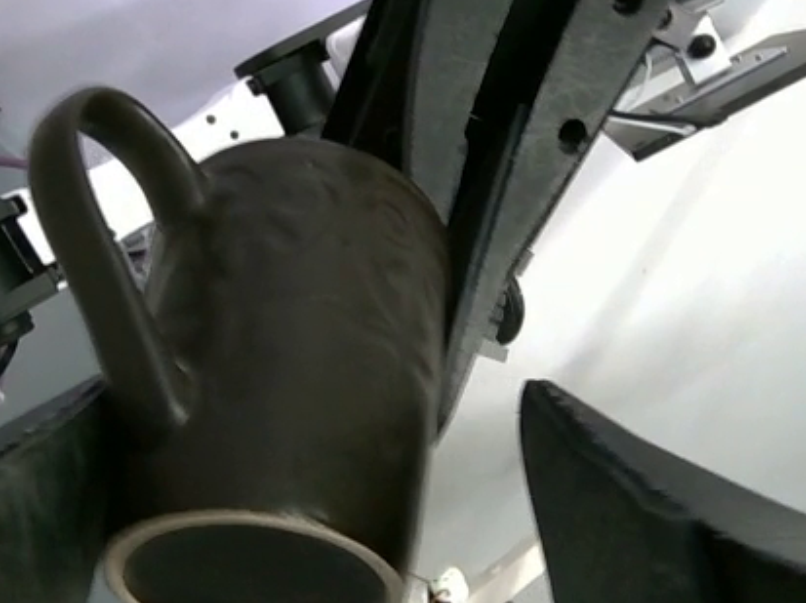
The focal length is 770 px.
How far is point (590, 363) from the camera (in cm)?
122.0
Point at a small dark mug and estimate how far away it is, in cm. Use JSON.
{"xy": [274, 358], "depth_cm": 11.9}
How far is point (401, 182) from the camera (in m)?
0.156
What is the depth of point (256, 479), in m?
0.108
